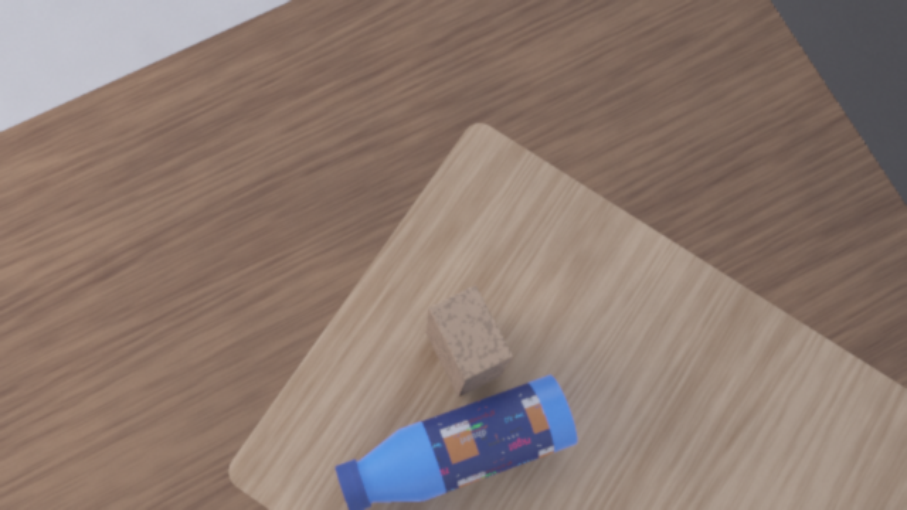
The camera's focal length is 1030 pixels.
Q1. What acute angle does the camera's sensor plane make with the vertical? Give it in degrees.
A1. 75 degrees.

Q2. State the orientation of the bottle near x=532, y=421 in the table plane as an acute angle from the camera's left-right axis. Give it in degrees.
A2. 20 degrees.

